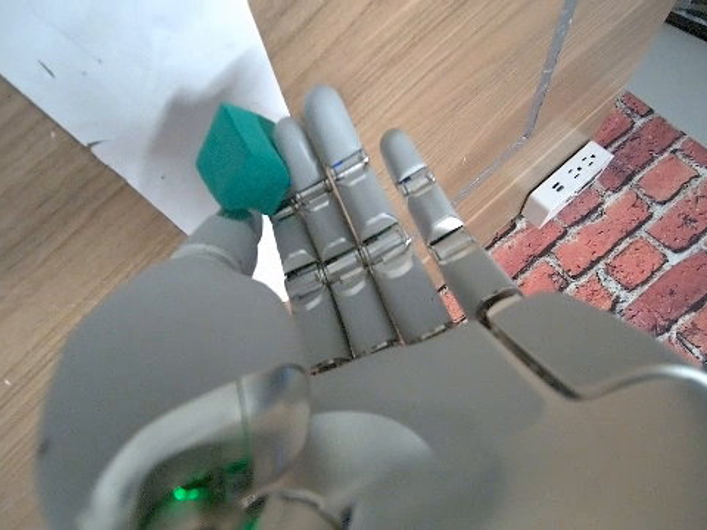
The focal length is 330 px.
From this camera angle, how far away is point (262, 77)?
14.4 centimetres

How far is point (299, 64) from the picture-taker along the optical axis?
0.154m

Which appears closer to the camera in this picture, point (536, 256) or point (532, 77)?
point (532, 77)

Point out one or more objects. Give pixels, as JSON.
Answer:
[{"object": "small green block", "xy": [243, 156]}]

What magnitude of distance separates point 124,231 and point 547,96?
399 millimetres

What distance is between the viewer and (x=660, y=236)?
58.5 centimetres

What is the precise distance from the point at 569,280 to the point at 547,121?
30.7 cm

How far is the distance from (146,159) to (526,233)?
64.9 centimetres

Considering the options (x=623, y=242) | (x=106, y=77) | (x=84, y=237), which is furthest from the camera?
(x=623, y=242)

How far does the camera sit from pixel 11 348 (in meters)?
0.160

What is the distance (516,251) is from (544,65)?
0.381m

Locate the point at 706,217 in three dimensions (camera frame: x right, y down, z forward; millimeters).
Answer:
(602, -74, 580)

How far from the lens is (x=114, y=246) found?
0.158m

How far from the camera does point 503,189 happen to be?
0.479 meters

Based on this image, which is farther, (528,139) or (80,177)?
(528,139)

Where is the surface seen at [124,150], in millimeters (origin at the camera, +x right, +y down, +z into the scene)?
(-92, -42, 131)

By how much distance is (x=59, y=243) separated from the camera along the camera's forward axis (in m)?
0.140

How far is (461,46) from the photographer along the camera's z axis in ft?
0.716
